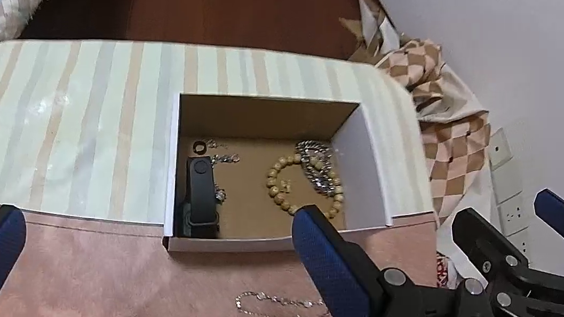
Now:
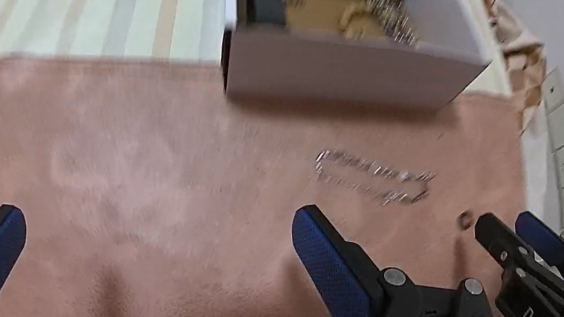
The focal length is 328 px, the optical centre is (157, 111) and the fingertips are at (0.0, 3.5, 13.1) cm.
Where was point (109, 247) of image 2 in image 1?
out of view
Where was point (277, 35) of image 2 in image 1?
[206, 239]
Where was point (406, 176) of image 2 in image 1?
[311, 304]
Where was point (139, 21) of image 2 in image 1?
[96, 185]
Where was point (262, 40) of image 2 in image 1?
[193, 241]
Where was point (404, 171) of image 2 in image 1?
[309, 300]
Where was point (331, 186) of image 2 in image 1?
[248, 316]
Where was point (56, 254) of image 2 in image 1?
out of view
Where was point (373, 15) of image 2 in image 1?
[301, 164]
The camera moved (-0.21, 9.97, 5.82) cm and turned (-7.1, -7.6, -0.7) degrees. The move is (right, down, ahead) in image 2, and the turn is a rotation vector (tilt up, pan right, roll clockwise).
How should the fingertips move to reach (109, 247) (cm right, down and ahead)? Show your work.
In image 1: out of view, so can't triangulate
Depth by eye ≈ 18.4 cm
Right of the camera ≈ -2.9 cm
Down from the camera ≈ 8.2 cm
Offset = (right, down, depth) − fingertips = (-2.9, 8.2, 18.4) − (0.0, 3.5, 13.1) = (-2.9, 4.7, 5.3) cm
Between the fingers? no
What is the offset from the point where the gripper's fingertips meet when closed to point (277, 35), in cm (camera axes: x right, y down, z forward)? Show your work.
In image 1: (206, 239)
Lens distortion: too large to triangulate
Depth by eye ≈ 15.3 cm
Right of the camera ≈ 6.0 cm
Down from the camera ≈ -3.8 cm
Offset = (right, down, depth) − fingertips = (6.0, -3.8, 15.3) − (0.0, 3.5, 13.1) = (6.0, -7.3, 2.2) cm
Between the fingers? no
